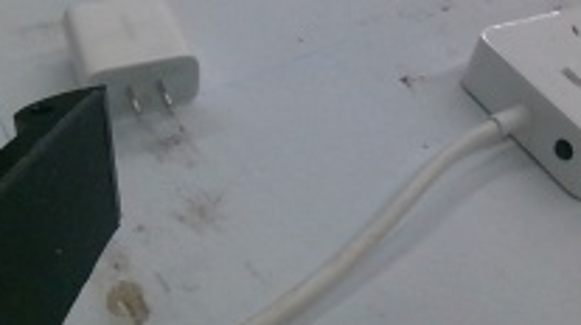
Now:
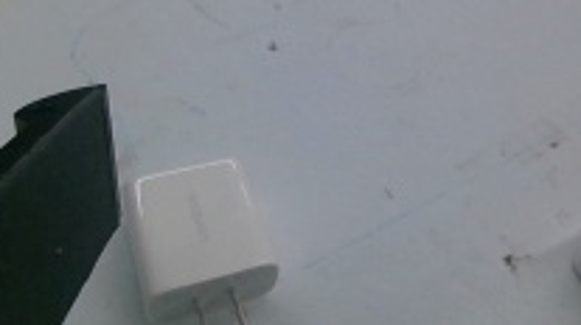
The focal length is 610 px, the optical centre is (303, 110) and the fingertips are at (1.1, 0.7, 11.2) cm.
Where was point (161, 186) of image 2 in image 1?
[96, 10]
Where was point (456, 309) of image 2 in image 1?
[358, 110]
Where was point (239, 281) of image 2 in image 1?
[166, 75]
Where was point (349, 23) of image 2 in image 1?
out of view
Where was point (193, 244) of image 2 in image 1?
[124, 44]
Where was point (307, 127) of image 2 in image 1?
out of view
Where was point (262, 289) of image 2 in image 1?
[189, 94]
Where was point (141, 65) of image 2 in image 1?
out of view
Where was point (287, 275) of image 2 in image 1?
[212, 89]
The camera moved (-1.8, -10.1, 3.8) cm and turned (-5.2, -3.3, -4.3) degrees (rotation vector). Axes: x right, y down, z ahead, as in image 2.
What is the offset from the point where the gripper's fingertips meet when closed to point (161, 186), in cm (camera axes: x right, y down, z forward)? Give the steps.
In image 1: (96, 10)
Lens distortion: small
Without the rotation = (96, 10) rotated by (5.2, 3.3, 4.3) degrees = (141, -60)
Parallax in y = -60 − 186 = -246 px
Pixels from centre = -60 − 110 = -170 px
Depth = (focal length × move down − pixels from centre × move ahead) ÷ parallax = (610 × (-10.1) − (-170) × 3.8) ÷ (-246) = (-6161 − (-646)) ÷ (-246) = -5515 ÷ (-246) = 22.4 cm
Right of the camera = (x − centre x) × depth ÷ focal length = (161 − 303) × 22.4 ÷ 610 = -5.2 cm
Down from the camera = (y − centre y) × depth ÷ focal length = (186 − 110) × 22.4 ÷ 610 = 2.8 cm
Offset = (right, down, depth) − fingertips = (-5.2, 2.8, 22.4) − (1.1, 0.7, 11.2) = (-6.3, 2.1, 11.2) cm
Between the fingers? no
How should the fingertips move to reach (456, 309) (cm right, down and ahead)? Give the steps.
In image 1: (358, 110)
Lens distortion: small
Without the rotation = (358, 110) rotated by (5.2, 3.3, 4.3) degrees = (396, 60)
Parallax in y = 60 − 309 = -249 px
Pixels from centre = 60 − 110 = -50 px
Depth = (focal length × move down − pixels from centre × move ahead) ÷ parallax = (610 × (-10.1) − (-50) × 3.8) ÷ (-249) = (-6161 − (-190)) ÷ (-249) = -5971 ÷ (-249) = 24.0 cm
Right of the camera = (x − centre x) × depth ÷ focal length = (456 − 303) × 24.0 ÷ 610 = 6.0 cm
Down from the camera = (y − centre y) × depth ÷ focal length = (309 − 110) × 24.0 ÷ 610 = 7.8 cm
Offset = (right, down, depth) − fingertips = (6.0, 7.8, 24.0) − (1.1, 0.7, 11.2) = (4.9, 7.1, 12.8) cm
Between the fingers? no
